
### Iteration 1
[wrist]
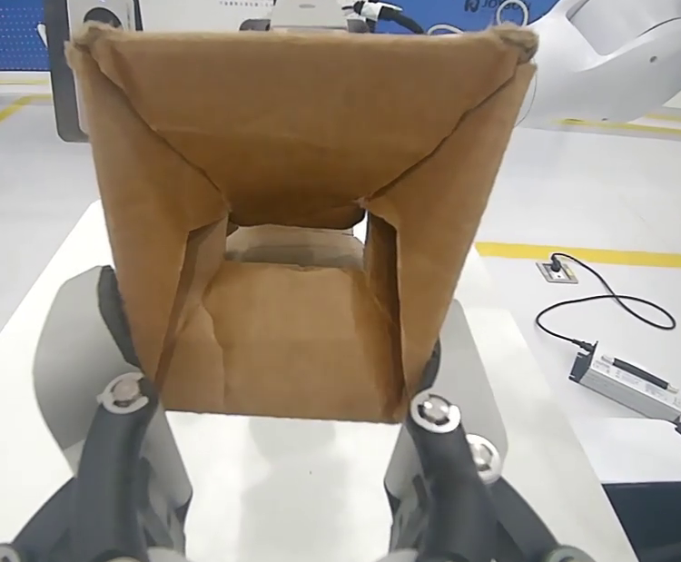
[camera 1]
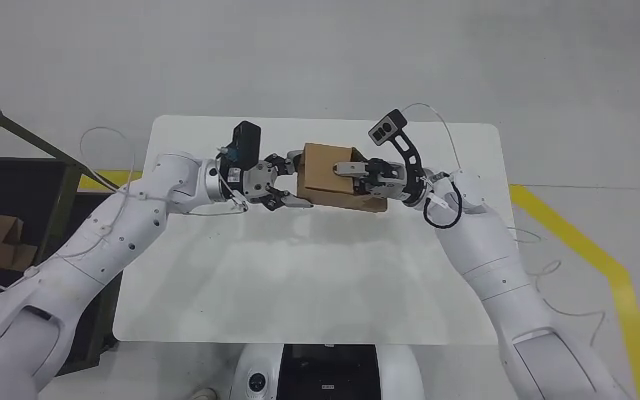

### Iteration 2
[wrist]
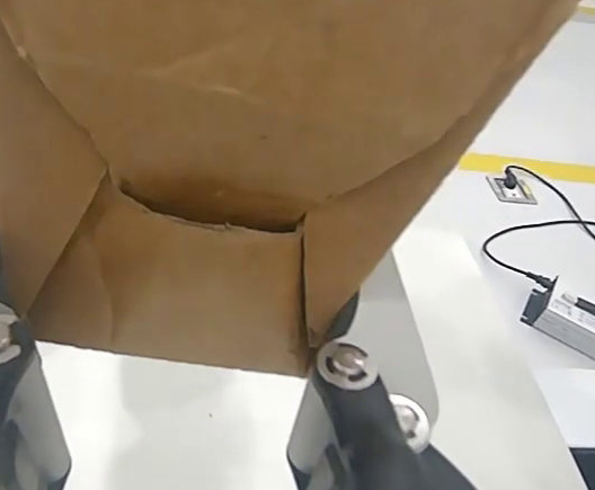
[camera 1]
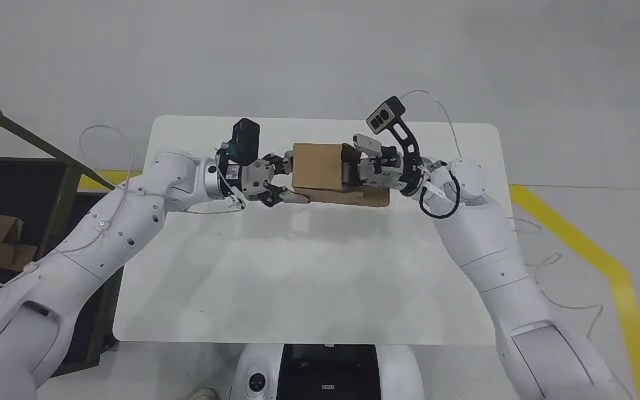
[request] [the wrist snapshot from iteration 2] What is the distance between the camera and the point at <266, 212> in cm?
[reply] 9.1
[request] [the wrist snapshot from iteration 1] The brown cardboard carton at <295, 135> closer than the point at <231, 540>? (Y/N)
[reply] Y
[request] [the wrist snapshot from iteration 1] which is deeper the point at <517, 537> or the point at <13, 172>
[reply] point at <13, 172>
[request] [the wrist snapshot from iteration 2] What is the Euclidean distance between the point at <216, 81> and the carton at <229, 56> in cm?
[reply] 0.4
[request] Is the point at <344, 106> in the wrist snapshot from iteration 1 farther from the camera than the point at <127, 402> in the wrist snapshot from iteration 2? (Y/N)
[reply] N
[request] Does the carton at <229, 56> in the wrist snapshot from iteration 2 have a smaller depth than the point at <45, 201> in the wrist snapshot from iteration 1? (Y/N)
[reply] Y
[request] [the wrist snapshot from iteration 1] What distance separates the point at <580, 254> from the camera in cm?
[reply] 185.5
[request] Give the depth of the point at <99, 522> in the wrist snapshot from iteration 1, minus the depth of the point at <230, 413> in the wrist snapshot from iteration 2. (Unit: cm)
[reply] -31.1
